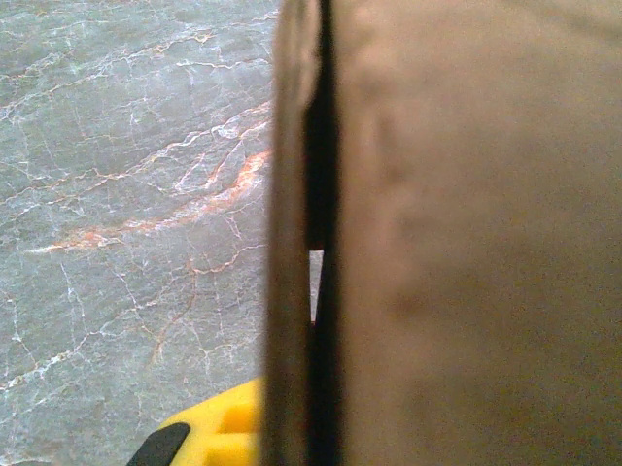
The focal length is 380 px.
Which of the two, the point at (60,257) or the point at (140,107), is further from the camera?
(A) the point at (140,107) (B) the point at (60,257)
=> A
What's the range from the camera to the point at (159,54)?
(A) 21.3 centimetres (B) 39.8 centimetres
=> A
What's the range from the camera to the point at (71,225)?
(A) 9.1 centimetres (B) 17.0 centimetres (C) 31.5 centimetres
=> B
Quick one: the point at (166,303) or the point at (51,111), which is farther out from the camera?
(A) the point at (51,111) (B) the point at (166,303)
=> A
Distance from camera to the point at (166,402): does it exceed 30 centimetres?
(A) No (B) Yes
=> A
